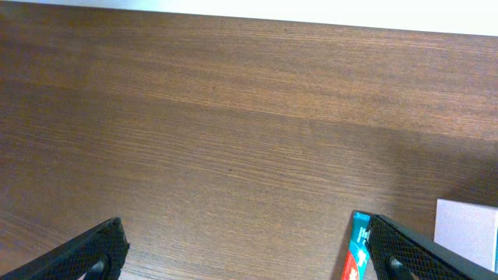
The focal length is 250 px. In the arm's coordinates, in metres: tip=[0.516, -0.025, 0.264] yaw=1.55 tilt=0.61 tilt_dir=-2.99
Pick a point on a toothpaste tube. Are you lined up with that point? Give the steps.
Toothpaste tube: at (359, 256)
Spot straight below the gripper: (271, 191)
Error right in the picture ≈ 0.113 m
Error up in the picture ≈ -0.079 m
Picture right, in the arm's axes = (cos(yaw), sin(yaw)) = (cos(1.55), sin(1.55)) = (0.021, 1.000)
Picture up, in the arm's axes = (-sin(yaw), cos(yaw)) = (-1.000, 0.021)
Move = error right × picture right + error up × picture up = 0.113 × (0.021, 1.000) + (-0.079) × (-1.000, 0.021) = (0.081, 0.111) m
Goal = tip + move = (0.516, -0.025) + (0.081, 0.111) = (0.597, 0.086) m
Length of the move = √(0.081² + 0.111²) = 0.137 m
Lined up (within 0.02 m)? 0.137 ≥ 0.02, so no
